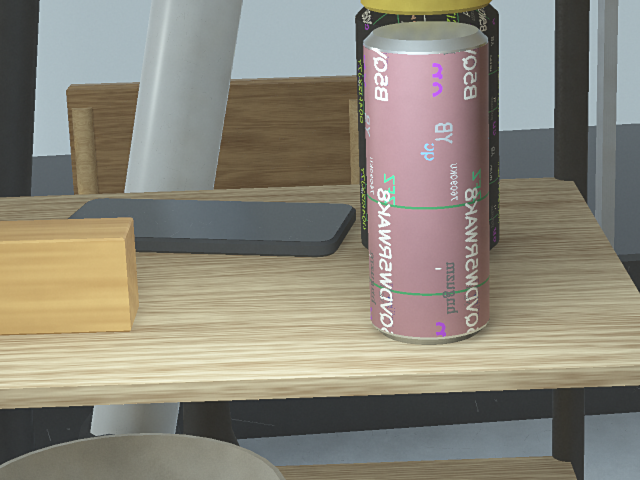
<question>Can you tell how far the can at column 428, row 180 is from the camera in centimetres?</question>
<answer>72.8 centimetres</answer>
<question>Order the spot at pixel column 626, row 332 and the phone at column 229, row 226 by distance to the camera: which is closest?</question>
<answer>the spot at pixel column 626, row 332</answer>
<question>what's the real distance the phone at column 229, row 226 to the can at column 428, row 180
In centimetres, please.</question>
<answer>20.4 centimetres</answer>
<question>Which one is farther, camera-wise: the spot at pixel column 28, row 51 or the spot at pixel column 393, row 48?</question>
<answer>the spot at pixel column 28, row 51</answer>
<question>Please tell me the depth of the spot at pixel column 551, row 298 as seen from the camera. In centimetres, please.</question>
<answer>80.7 centimetres</answer>
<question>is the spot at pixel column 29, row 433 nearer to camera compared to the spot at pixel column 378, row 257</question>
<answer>no</answer>
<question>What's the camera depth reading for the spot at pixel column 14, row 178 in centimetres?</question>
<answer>129.2 centimetres</answer>
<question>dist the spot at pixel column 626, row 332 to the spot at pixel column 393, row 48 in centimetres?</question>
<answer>16.5 centimetres</answer>
